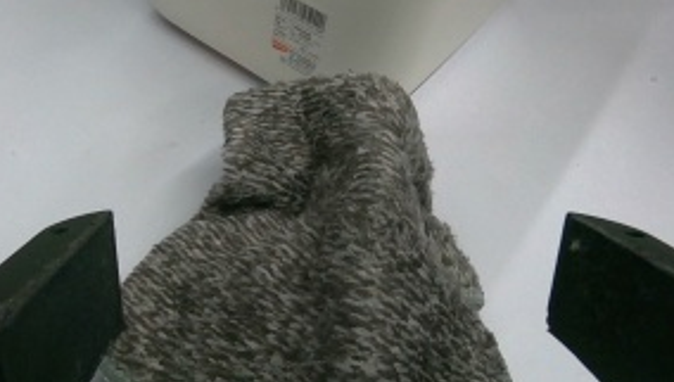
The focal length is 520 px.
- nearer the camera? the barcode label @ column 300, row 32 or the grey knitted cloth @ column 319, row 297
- the grey knitted cloth
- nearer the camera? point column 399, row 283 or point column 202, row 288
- point column 399, row 283
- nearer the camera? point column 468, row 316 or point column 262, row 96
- point column 468, row 316
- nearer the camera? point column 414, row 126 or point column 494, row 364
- point column 494, row 364
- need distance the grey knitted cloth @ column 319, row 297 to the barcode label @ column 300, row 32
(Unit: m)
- about 0.142 m
